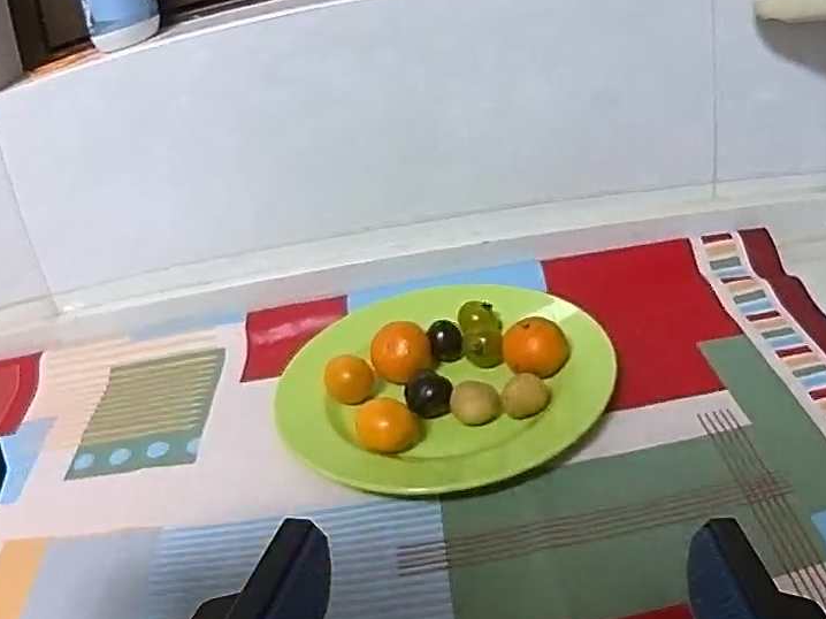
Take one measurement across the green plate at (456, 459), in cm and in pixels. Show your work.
Actual size ~ 21.6 cm
Opposite edges: (275, 418), (615, 360)
Size in pixels = sqrt((615 - 275)**2 + (418 - 360)**2) = 345 px
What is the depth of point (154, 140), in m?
0.481
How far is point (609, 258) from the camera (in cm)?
56.3
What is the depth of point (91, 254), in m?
0.518
